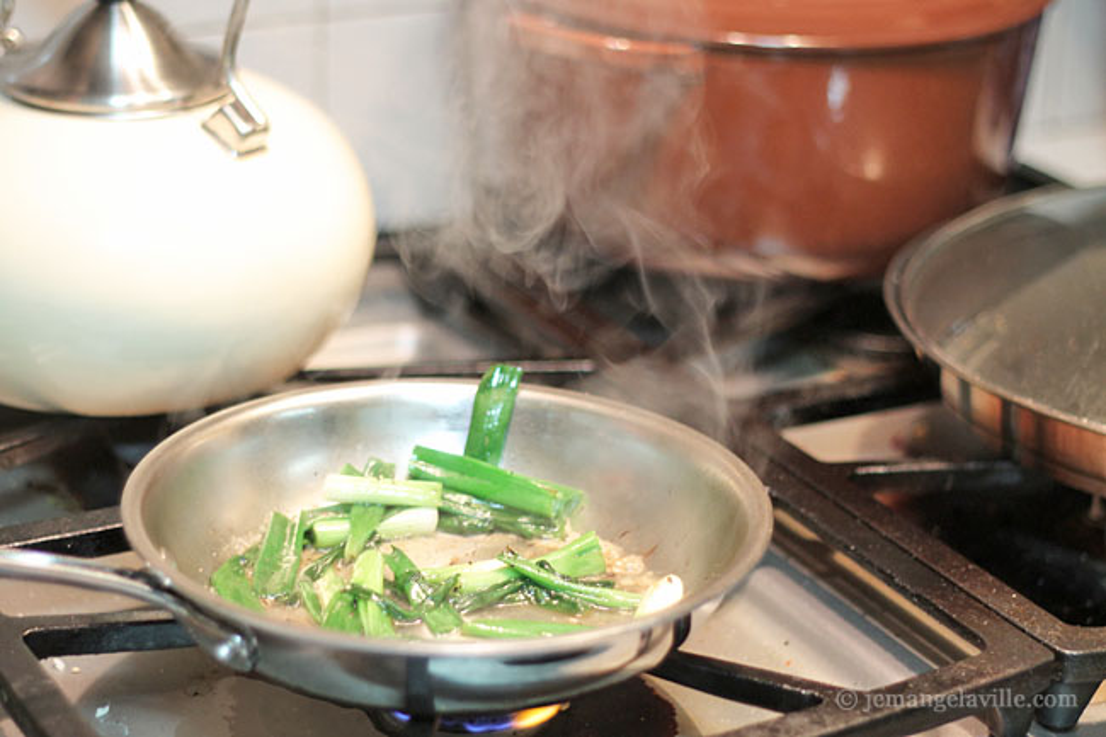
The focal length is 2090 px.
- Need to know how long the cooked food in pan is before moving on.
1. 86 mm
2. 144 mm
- 2
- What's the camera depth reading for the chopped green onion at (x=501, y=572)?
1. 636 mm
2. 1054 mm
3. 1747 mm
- 1
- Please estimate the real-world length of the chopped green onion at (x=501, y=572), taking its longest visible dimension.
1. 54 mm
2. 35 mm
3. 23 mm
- 1
